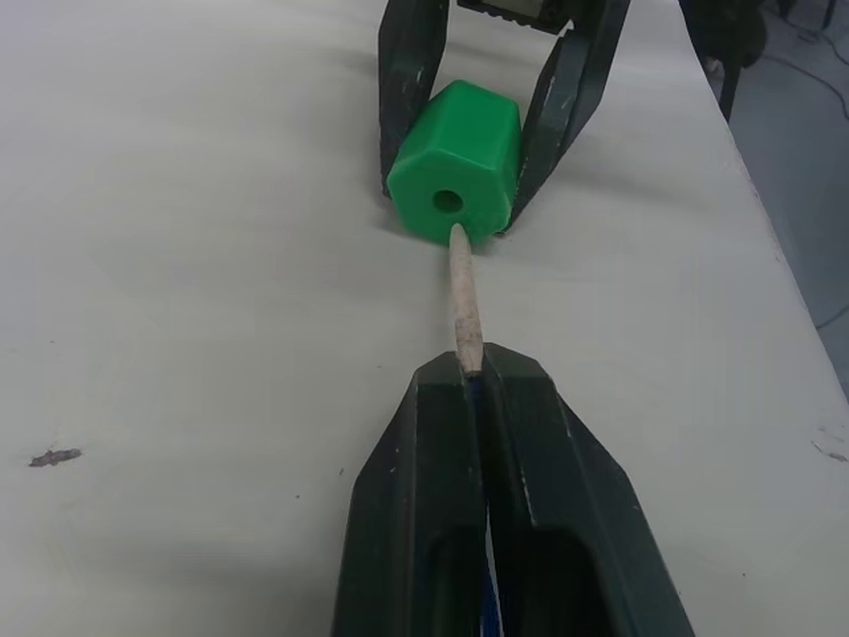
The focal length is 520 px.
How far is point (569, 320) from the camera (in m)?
0.13
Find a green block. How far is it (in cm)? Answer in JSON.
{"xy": [453, 175], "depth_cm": 11.8}
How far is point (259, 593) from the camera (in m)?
0.08
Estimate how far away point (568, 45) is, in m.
0.13
